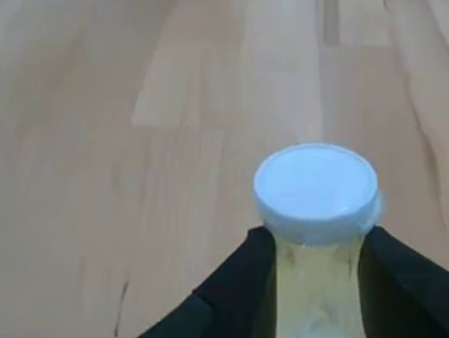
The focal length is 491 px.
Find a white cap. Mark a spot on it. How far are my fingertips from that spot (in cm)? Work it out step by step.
Where the fingertips would meet: at (325, 248), depth ≈ 10.9 cm
White cap: at (316, 188), depth ≈ 10.6 cm
Forward = object depth − fingertip depth = 10.6 − 10.9 = -0.3 cm
Right of the fingertips ≈ -0.2 cm
Down from the fingertips ≈ -1.3 cm
Straight-line distance = √(forward² + right² + down²) = √((-0.3)² + (-0.2)² + (-1.3)²) = 1.3 cm
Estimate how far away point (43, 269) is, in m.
0.180
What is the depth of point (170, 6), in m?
0.321
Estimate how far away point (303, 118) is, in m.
0.248
